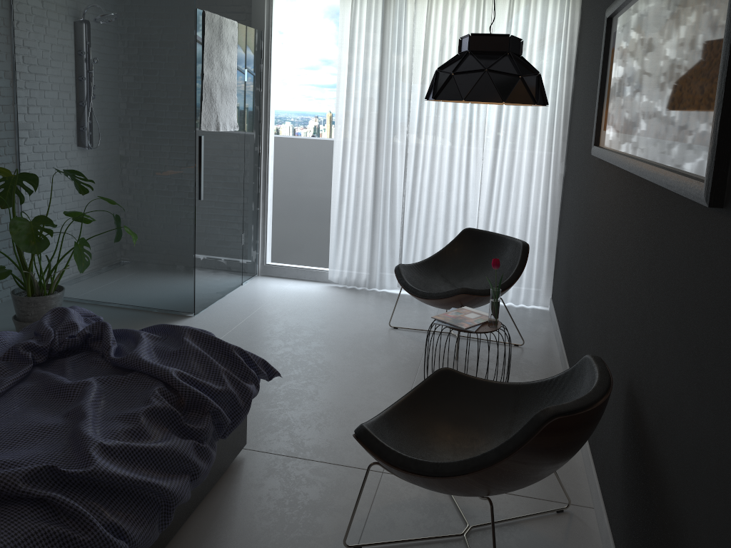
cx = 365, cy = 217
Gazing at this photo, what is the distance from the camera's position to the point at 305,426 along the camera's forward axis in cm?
302

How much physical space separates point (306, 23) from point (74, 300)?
9.32 feet

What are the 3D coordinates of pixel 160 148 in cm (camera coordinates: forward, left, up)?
(432, 140, 48)

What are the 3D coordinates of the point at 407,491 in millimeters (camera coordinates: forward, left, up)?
(2538, -168, -1104)

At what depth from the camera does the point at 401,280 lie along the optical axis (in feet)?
13.9

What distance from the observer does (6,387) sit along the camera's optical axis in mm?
2118

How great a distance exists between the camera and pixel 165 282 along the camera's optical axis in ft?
14.7

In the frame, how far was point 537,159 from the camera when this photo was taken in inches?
194

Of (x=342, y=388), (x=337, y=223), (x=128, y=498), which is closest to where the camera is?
(x=128, y=498)

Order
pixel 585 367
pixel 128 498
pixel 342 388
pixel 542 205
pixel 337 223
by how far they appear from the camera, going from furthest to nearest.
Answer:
1. pixel 337 223
2. pixel 542 205
3. pixel 342 388
4. pixel 585 367
5. pixel 128 498

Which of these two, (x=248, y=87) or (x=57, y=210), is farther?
(x=248, y=87)

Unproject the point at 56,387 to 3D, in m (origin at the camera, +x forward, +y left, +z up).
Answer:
(2.07, 1.01, -0.56)

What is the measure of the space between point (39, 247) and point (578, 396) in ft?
9.44

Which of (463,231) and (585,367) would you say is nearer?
(585,367)

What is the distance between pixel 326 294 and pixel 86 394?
3.22 m

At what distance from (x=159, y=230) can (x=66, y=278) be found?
2.87 feet

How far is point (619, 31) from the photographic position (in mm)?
2858

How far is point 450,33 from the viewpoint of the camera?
16.0ft

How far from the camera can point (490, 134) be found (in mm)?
4948

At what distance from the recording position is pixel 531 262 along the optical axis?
16.4 feet

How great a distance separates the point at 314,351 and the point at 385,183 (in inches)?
67.7

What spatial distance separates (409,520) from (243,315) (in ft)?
8.08

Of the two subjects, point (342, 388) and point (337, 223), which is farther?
point (337, 223)
